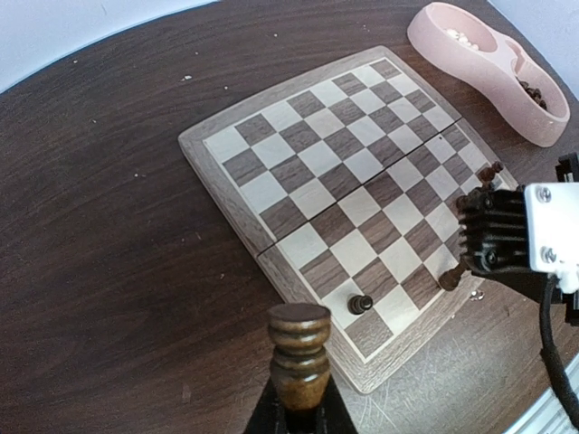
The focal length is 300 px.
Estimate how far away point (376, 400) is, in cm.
23.1
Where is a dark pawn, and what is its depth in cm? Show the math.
Location: (360, 303)
Endpoints: (348, 305), (372, 305)
Size in pixels = 372 - 348 = 24 px
Actual size ≈ 1.8 cm
Distance from the camera = focal length × actual size / size in pixels = 300 × 1.8 / 24 = 22.5 cm
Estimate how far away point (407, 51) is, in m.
0.385
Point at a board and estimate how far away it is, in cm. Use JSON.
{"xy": [336, 171], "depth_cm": 27.2}
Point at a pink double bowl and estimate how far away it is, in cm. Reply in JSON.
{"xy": [493, 68], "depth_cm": 33.7}
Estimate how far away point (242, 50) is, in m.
0.353
